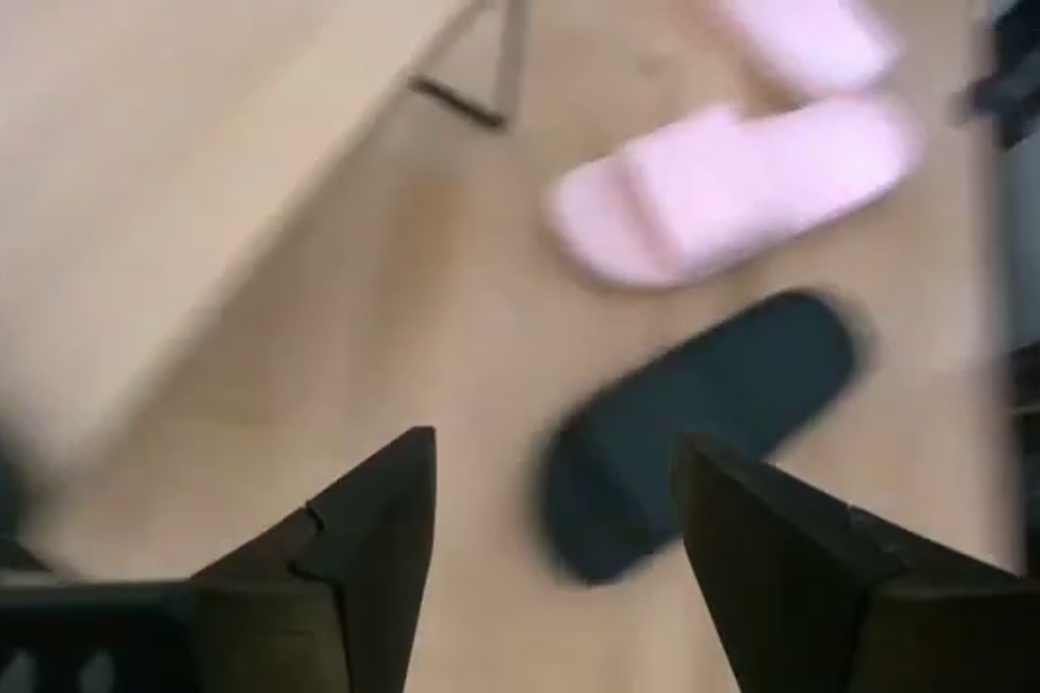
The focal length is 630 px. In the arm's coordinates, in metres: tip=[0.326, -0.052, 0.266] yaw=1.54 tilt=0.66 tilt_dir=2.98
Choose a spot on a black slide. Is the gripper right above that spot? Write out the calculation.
Black slide: pixel (754, 376)
Where the gripper would land: (477, 522)
Error right in the picture ≈ 0.164 m
Error up in the picture ≈ 0.084 m
Picture right, in the arm's axes = (cos(yaw), sin(yaw)) = (cos(1.54), sin(1.54)) = (0.031, 1.000)
Picture up, in the arm's axes = (-sin(yaw), cos(yaw)) = (-1.000, 0.031)
Move = error right * picture right + error up * picture up = 0.164 * (0.031, 1.000) + 0.084 * (-1.000, 0.031) = (-0.079, 0.167) m
Target = tip + move = (0.326, -0.052) + (-0.079, 0.167) = (0.247, 0.115) m
Length of the move = sqrt((-0.079)^2 + 0.167^2) = 0.185 m
Lined up (within 0.02 m)? 0.185 >= 0.02, so no
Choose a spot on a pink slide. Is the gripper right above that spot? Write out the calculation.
Pink slide: pixel (723, 183)
Where the gripper would land: (477, 522)
Error right in the picture ≈ 0.143 m
Error up in the picture ≈ 0.196 m
Picture right, in the arm's axes = (cos(yaw), sin(yaw)) = (cos(1.54), sin(1.54)) = (0.031, 1.000)
Picture up, in the arm's axes = (-sin(yaw), cos(yaw)) = (-1.000, 0.031)
Move = error right * picture right + error up * picture up = 0.143 * (0.031, 1.000) + 0.196 * (-1.000, 0.031) = (-0.192, 0.149) m
Target = tip + move = (0.326, -0.052) + (-0.192, 0.149) = (0.134, 0.097) m
Length of the move = sqrt((-0.192)^2 + 0.149^2) = 0.243 m
Lined up (within 0.02 m)? 0.243 >= 0.02, so no
